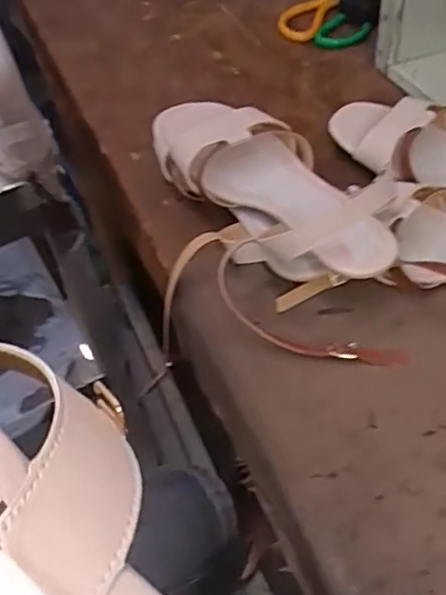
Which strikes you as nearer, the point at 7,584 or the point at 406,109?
the point at 7,584

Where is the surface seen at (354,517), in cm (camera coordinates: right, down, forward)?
(7.3, 12.2, 35.4)

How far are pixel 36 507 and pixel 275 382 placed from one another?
0.278 meters

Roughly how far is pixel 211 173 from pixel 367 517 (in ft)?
0.896

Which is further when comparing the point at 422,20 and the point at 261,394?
the point at 422,20

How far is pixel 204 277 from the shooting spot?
0.471 metres

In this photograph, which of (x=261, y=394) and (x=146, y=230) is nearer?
(x=261, y=394)

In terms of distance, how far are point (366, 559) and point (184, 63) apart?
1.789ft

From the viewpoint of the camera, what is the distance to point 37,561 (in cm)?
13.9

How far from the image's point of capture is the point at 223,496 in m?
0.496

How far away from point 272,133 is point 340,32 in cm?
31.5

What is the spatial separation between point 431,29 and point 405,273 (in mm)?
318

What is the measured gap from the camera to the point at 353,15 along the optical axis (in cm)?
72.9

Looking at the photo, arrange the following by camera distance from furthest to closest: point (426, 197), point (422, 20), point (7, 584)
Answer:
point (422, 20)
point (426, 197)
point (7, 584)

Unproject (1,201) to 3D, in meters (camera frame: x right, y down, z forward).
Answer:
(-0.173, -0.075, 0.507)

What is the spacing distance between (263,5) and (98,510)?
798 millimetres

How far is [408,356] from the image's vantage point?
41.8 centimetres

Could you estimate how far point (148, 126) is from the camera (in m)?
0.603

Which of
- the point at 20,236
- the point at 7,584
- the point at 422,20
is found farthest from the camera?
the point at 422,20

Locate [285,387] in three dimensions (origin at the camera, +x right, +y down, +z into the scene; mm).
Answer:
(40, 57, 405)

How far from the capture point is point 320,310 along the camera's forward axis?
447 millimetres

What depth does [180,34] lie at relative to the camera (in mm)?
732

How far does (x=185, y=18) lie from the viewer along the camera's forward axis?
2.512 feet
